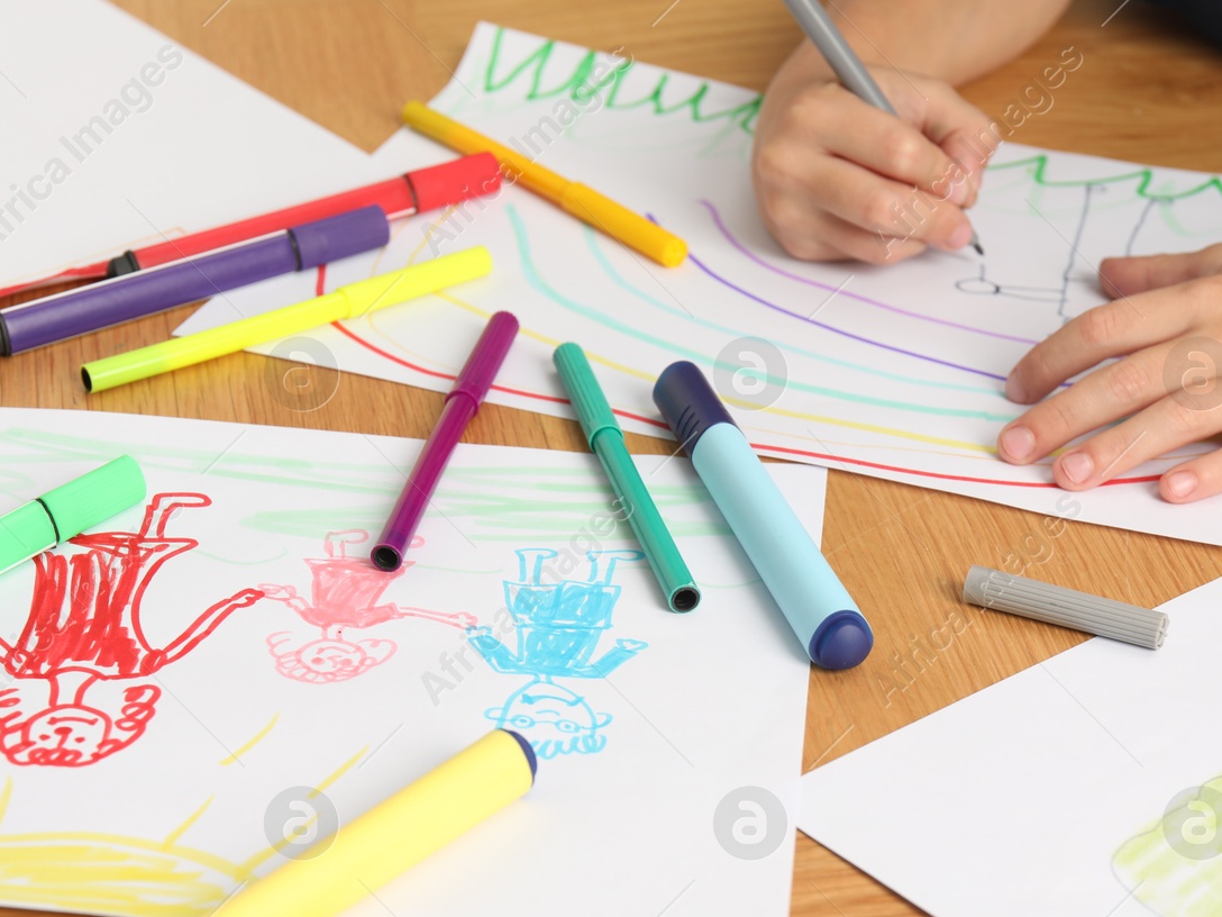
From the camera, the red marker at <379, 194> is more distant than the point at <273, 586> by 119 mm.
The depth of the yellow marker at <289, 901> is 425 mm.
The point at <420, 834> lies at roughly 438 mm from the camera.
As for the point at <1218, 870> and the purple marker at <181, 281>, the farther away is the purple marker at <181, 281>.
